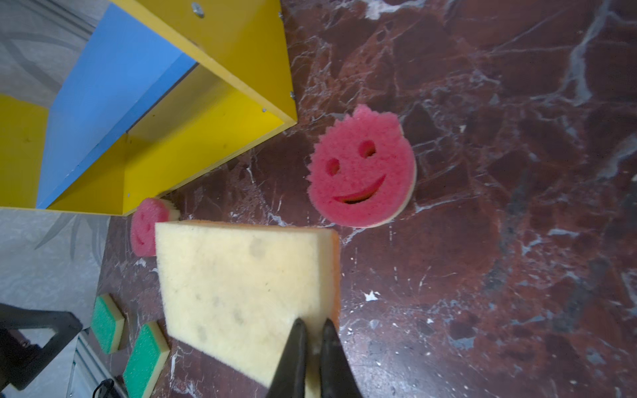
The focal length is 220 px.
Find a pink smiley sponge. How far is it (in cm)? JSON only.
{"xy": [362, 168], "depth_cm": 19.9}
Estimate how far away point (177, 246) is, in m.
0.13
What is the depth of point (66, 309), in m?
0.59
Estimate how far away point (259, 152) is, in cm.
32.6
